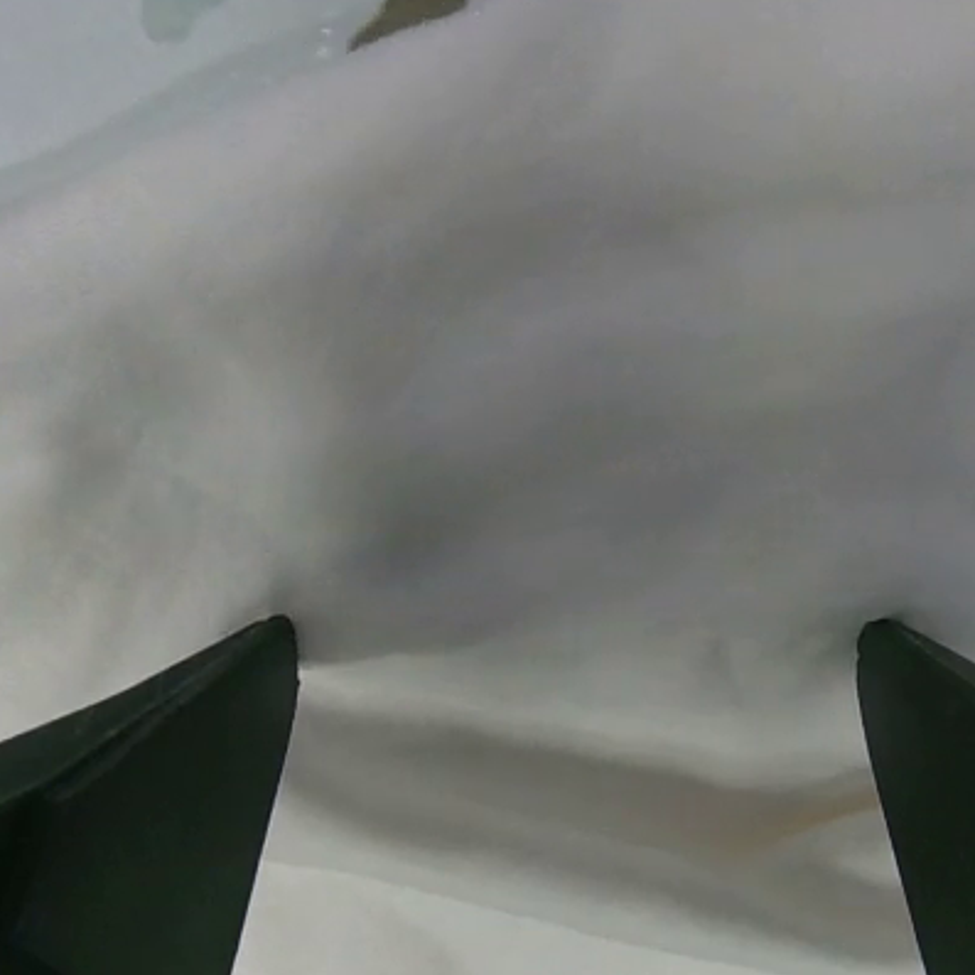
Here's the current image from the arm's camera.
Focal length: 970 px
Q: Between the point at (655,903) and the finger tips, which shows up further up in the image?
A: The finger tips
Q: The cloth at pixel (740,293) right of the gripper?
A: Yes
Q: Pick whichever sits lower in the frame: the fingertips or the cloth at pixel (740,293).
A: The fingertips
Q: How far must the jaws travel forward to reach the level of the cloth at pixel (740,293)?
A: 1.6 centimetres
